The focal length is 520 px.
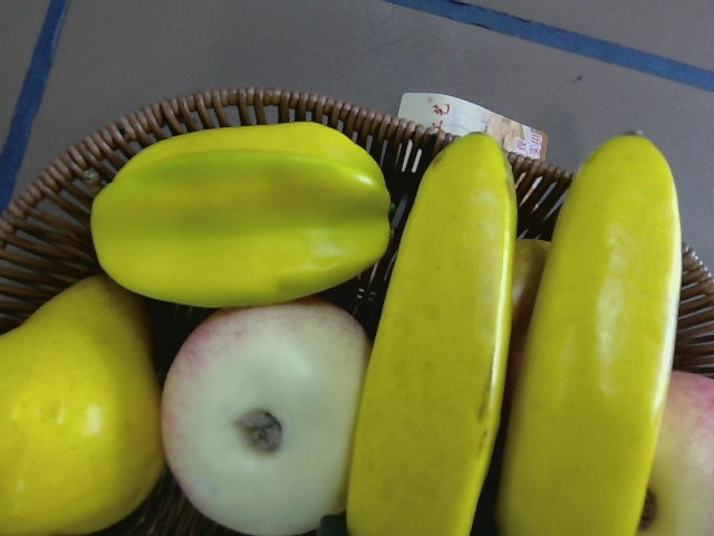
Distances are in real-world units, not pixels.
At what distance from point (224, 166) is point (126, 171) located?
3.7cm

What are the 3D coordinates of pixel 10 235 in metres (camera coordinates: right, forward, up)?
(-0.125, 0.185, 0.011)

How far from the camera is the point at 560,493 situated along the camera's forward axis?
13.0cm

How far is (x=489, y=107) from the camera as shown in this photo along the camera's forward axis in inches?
9.53

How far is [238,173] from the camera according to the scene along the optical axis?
0.511 ft

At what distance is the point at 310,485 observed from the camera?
14.9cm

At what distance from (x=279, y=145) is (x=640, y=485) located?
13.9cm

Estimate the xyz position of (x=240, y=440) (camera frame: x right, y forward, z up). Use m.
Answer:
(-0.034, 0.150, -0.051)

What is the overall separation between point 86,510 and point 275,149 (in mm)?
122

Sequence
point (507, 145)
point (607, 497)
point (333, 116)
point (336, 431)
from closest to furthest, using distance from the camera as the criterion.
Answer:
point (607, 497) → point (336, 431) → point (333, 116) → point (507, 145)

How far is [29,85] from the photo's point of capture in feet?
0.754

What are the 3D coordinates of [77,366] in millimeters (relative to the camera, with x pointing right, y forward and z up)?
(-86, 158, -31)

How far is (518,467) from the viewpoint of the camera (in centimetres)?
13.6

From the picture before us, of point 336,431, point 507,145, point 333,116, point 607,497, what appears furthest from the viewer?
point 507,145

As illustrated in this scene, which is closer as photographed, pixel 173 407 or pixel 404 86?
pixel 173 407

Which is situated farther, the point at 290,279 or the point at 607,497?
the point at 290,279

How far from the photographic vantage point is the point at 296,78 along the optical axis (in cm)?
23.7

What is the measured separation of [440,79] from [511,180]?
10.8 centimetres

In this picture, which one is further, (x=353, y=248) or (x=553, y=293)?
(x=353, y=248)

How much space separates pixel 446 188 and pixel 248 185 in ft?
0.195

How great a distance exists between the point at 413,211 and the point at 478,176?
0.021m

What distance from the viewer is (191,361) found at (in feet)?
0.515

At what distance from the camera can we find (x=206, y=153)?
15.8 centimetres
